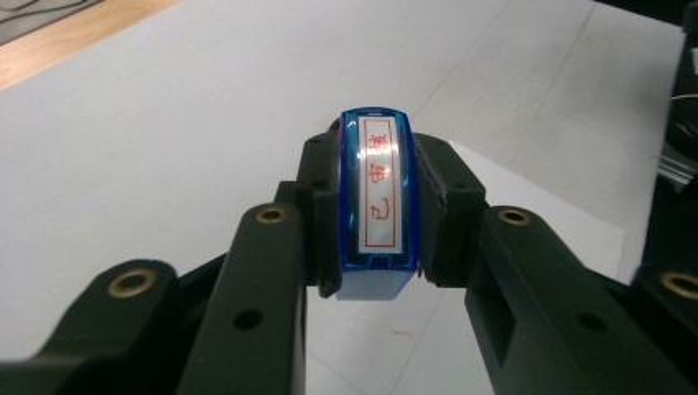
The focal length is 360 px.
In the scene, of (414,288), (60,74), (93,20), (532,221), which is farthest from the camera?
(93,20)

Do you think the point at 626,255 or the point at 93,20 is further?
the point at 93,20

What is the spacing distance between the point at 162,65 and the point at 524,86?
35.2 centimetres

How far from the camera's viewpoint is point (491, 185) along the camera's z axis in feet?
0.93

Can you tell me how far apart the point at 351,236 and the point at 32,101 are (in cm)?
34.8

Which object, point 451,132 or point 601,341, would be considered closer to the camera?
point 601,341

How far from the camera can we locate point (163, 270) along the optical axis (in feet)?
0.21

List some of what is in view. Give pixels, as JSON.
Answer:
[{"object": "small blue stamp", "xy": [377, 198]}]

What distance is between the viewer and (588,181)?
291 millimetres

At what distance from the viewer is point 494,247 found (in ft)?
0.24

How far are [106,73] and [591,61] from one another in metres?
0.49

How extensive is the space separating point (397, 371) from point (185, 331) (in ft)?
0.54

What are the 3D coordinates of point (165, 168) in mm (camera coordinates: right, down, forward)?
(-139, -22, 269)

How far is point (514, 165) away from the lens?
29.5 centimetres

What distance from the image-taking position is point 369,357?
0.670 feet

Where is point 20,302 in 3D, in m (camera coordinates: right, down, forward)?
(-0.192, 0.061, 0.208)

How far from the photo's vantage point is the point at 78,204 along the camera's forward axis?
0.25 m

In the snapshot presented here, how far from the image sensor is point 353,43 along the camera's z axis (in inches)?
14.75
